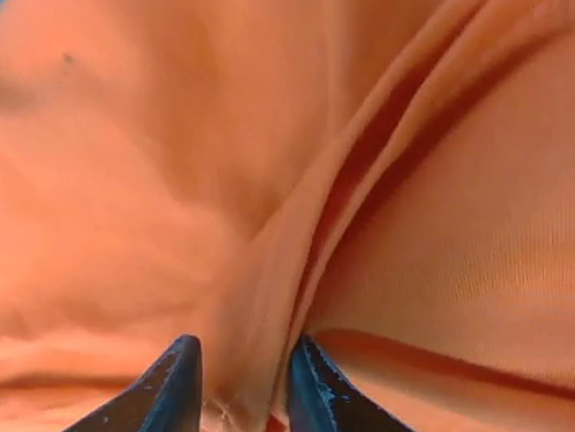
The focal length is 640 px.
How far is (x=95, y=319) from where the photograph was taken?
0.191m

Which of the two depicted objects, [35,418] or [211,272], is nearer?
[211,272]

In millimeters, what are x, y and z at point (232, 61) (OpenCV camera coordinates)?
(-13, -35, 150)

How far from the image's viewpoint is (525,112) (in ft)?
0.425

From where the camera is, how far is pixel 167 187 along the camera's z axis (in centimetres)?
16.1

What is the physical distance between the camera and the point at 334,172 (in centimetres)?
14.0

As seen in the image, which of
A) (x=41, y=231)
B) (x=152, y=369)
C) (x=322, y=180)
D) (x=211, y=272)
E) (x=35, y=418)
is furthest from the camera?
(x=35, y=418)

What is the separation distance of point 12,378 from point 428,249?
0.564 ft

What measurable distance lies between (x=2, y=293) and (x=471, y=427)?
0.151 m

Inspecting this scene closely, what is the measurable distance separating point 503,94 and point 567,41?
0.047 ft

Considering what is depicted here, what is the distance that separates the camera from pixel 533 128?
129 millimetres

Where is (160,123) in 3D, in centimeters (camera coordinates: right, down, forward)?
(-3.1, -2.2, 15.5)

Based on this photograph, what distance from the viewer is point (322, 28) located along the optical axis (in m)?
0.140

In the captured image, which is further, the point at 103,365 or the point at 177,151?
the point at 103,365

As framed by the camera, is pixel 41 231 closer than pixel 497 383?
No

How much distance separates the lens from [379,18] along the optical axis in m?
0.131

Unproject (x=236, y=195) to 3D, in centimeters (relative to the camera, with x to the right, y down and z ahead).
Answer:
(-1.3, -0.5, 15.9)

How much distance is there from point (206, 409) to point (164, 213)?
2.07 inches

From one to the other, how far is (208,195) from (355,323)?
0.048 meters

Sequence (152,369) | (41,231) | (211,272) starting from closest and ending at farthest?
(152,369)
(211,272)
(41,231)

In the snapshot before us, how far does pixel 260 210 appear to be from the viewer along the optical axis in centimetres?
15.9

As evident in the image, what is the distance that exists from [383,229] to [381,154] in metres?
0.018

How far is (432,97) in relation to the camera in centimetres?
13.1
